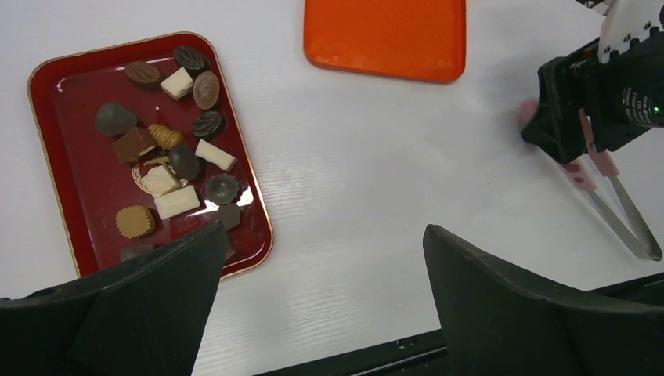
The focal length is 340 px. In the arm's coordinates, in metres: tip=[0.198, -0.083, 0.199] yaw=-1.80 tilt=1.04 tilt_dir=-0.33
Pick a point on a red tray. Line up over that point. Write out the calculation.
Red tray: pixel (79, 81)
Going straight down, the gripper lands at: (302, 235)
Offset right in the image ~ -0.217 m
Offset up in the image ~ 0.144 m
Image right, in the arm's axes = (cos(yaw), sin(yaw)) = (cos(-1.80), sin(-1.80)) = (-0.227, -0.974)
Image up, in the arm's axes = (-sin(yaw), cos(yaw)) = (0.974, -0.227)
Move = offset right * image right + offset up * image up = -0.217 * (-0.227, -0.974) + 0.144 * (0.974, -0.227) = (0.190, 0.179) m
New position = tip + move = (0.198, -0.083) + (0.190, 0.179) = (0.388, 0.096) m
Length of the move = sqrt(0.190**2 + 0.179**2) = 0.261 m
Already lined up (within 0.02 m)? 0.261 >= 0.02, so no
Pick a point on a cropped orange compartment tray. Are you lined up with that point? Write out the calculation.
Cropped orange compartment tray: pixel (395, 38)
Going straight down, the gripper lands at: (302, 235)
Offset right in the image ~ 0.100 m
Offset up in the image ~ 0.222 m
Image right, in the arm's axes = (cos(yaw), sin(yaw)) = (cos(-1.80), sin(-1.80)) = (-0.227, -0.974)
Image up, in the arm's axes = (-sin(yaw), cos(yaw)) = (0.974, -0.227)
Move = offset right * image right + offset up * image up = 0.100 * (-0.227, -0.974) + 0.222 * (0.974, -0.227) = (0.194, -0.148) m
New position = tip + move = (0.198, -0.083) + (0.194, -0.148) = (0.392, -0.231) m
Length of the move = sqrt(0.194**2 + (-0.148)**2) = 0.244 m
Lined up (within 0.02 m)? 0.244 >= 0.02, so no
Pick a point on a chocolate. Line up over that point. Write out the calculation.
Chocolate: pixel (116, 121)
Going straight down, the gripper lands at: (302, 235)
Offset right in the image ~ -0.172 m
Offset up in the image ~ 0.100 m
Image right, in the arm's axes = (cos(yaw), sin(yaw)) = (cos(-1.80), sin(-1.80)) = (-0.227, -0.974)
Image up, in the arm's axes = (-sin(yaw), cos(yaw)) = (0.974, -0.227)
Move = offset right * image right + offset up * image up = -0.172 * (-0.227, -0.974) + 0.100 * (0.974, -0.227) = (0.136, 0.145) m
New position = tip + move = (0.198, -0.083) + (0.136, 0.145) = (0.334, 0.062) m
Length of the move = sqrt(0.136**2 + 0.145**2) = 0.199 m
Already lined up (within 0.02 m)? 0.199 >= 0.02, so no
